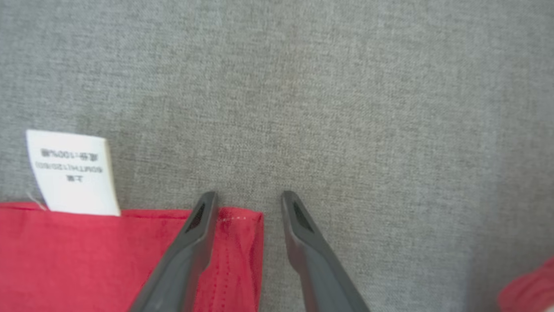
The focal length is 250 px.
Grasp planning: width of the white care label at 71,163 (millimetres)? Approx. 26 mm
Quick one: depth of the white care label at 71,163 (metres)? Approx. 0.079 m
